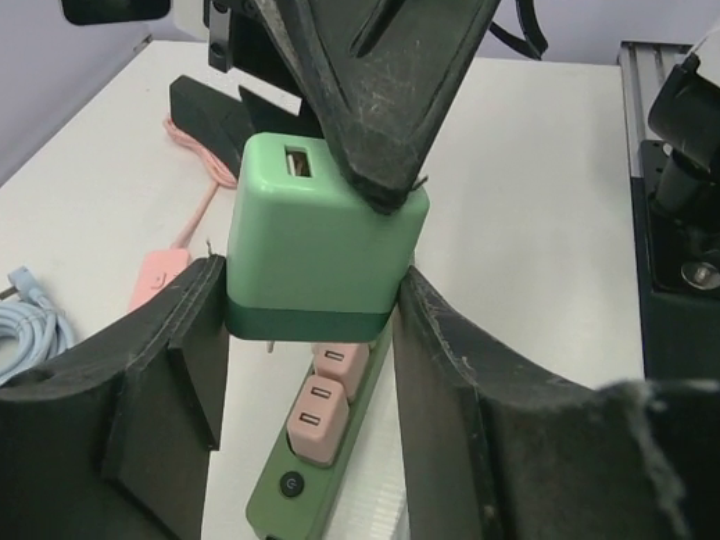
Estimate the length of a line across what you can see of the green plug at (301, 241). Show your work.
Physical size ≈ 4.0 cm
Edge pixels: (230, 230), (410, 260)
Size in the image = √((410 − 230)² + (260 − 230)²) = 182 px
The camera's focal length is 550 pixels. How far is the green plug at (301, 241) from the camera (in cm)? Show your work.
Distance = focal length × physical size ÷ size in the image = 550 × 4.0 ÷ 182 = 12.1 cm
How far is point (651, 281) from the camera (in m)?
0.45
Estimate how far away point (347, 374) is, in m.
0.35
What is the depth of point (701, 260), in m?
0.46
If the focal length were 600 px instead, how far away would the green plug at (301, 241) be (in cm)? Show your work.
Distance = focal length × physical size ÷ size in the image = 600 × 4.0 ÷ 182 = 13.2 cm
